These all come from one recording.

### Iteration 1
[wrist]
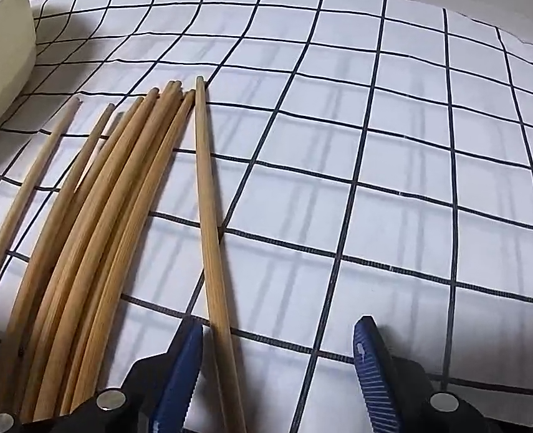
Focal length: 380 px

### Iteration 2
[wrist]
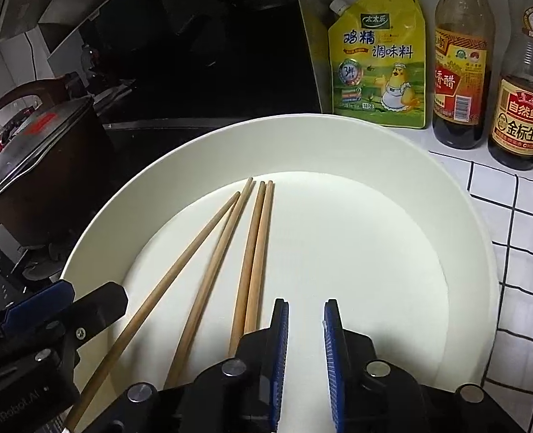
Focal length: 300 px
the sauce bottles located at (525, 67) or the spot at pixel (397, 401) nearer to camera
The spot at pixel (397, 401).
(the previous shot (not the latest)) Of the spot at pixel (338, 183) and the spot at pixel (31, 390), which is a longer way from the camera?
The spot at pixel (338, 183).
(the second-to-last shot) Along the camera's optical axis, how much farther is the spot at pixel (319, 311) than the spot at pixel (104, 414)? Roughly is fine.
6 cm.
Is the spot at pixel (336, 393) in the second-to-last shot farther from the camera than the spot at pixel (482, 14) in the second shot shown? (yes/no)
No.
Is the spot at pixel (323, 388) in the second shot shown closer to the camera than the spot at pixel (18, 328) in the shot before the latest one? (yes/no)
No.
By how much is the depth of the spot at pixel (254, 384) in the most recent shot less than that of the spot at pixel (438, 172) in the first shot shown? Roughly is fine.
10 cm.
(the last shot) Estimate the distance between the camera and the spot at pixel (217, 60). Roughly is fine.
40 cm.
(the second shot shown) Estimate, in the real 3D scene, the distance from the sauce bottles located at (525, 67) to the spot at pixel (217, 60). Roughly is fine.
39 cm.
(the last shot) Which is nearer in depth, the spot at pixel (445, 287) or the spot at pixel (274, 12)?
The spot at pixel (445, 287).
